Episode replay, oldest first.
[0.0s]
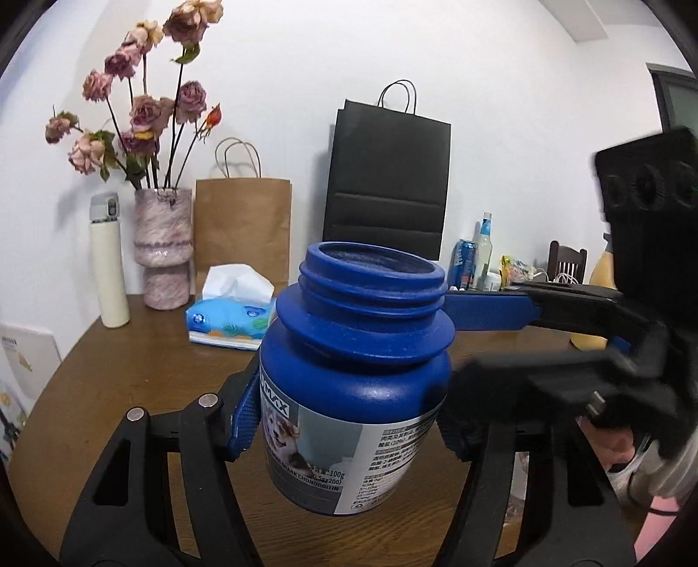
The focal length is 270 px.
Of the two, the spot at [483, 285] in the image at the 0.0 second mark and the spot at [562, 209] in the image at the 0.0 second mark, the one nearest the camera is the spot at [483, 285] in the image at the 0.0 second mark.
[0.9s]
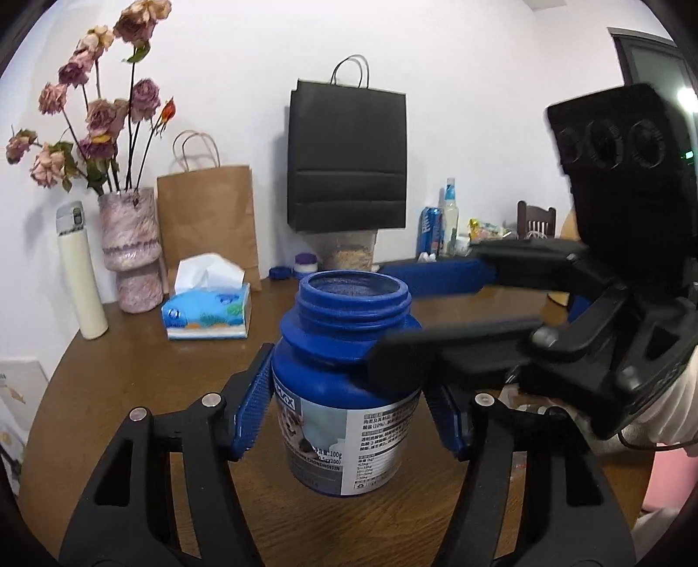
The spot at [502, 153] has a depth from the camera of 89.2 cm.
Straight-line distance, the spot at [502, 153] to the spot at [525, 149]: 24.2 cm.
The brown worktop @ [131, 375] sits 25.1 cm from the camera.
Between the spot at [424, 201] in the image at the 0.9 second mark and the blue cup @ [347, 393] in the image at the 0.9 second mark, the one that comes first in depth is the blue cup @ [347, 393] in the image at the 0.9 second mark.
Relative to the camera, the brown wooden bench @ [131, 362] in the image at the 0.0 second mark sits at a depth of 27.5 cm.
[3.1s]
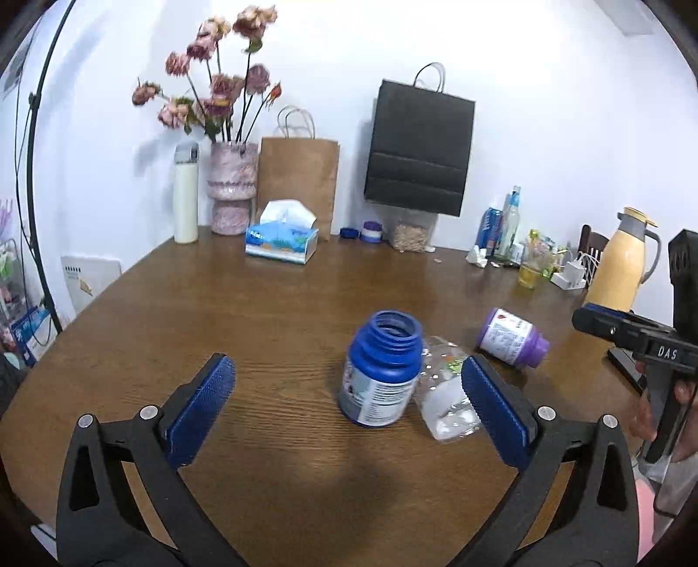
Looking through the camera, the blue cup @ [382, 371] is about 18.7 cm away.
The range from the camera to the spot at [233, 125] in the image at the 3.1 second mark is 56.1 cm.
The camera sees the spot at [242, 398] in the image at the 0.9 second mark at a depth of 7.4 cm.
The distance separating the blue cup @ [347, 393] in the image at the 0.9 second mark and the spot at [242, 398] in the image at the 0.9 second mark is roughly 3.3 cm.
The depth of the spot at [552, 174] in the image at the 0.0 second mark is 85.9 cm.
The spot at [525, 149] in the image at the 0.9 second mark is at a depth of 96.6 cm.
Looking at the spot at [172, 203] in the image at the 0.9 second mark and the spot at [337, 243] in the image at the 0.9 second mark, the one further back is the spot at [337, 243] in the image at the 0.9 second mark.
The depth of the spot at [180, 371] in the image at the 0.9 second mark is 28.3 cm.
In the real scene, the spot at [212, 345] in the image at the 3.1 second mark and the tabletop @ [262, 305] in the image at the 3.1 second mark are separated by 10.8 cm, point to point.
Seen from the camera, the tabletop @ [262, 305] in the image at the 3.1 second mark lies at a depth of 37.1 cm.
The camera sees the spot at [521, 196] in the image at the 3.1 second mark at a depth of 77.7 cm.
